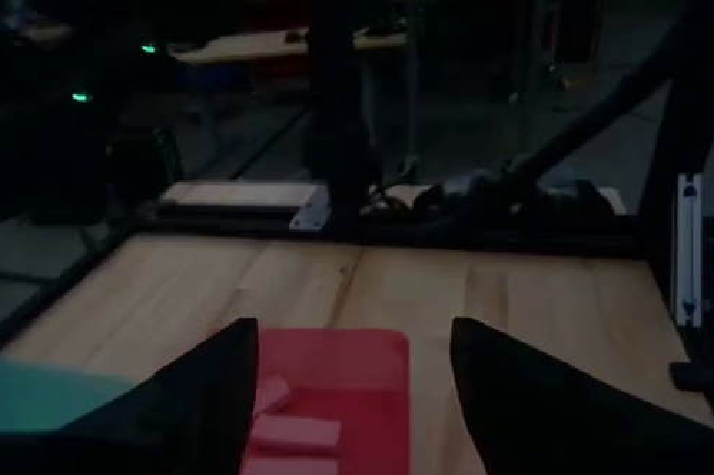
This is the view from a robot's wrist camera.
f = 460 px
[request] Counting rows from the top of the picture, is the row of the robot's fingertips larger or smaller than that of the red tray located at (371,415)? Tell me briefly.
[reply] The row number is smaller for the robot's fingertips.
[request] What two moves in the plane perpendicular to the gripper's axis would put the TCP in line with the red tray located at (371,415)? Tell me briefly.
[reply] Move 3.9 cm right and 21.2 cm down.
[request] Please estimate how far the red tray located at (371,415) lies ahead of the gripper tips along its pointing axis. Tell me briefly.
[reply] About 24.3 cm along the axis.
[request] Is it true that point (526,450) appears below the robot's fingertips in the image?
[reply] Yes.
